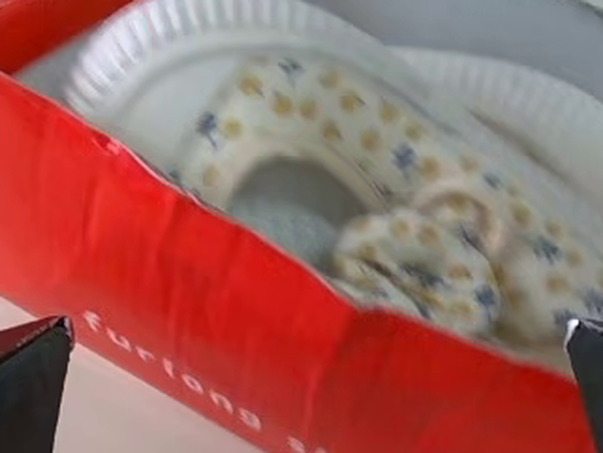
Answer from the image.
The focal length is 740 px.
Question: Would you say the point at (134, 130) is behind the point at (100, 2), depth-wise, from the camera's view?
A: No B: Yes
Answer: A: No

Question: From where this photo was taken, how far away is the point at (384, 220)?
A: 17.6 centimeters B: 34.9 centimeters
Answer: A: 17.6 centimeters

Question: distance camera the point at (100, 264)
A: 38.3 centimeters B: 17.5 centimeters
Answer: B: 17.5 centimeters

